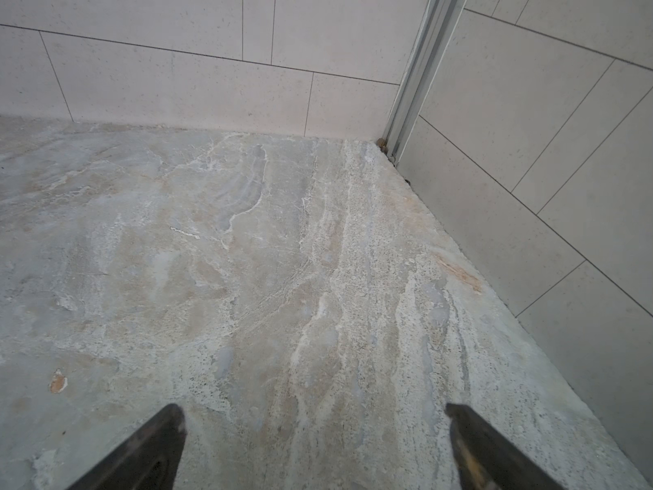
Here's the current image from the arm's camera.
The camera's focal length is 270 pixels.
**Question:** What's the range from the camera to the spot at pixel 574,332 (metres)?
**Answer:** 0.272

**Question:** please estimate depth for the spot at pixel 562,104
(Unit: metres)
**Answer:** 0.284

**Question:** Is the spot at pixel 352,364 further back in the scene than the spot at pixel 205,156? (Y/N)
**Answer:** N

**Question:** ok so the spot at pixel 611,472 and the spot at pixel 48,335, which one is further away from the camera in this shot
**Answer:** spot at pixel 611,472

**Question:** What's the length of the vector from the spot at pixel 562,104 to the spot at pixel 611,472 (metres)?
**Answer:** 0.282

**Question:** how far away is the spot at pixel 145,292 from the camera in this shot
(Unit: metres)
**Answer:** 0.189

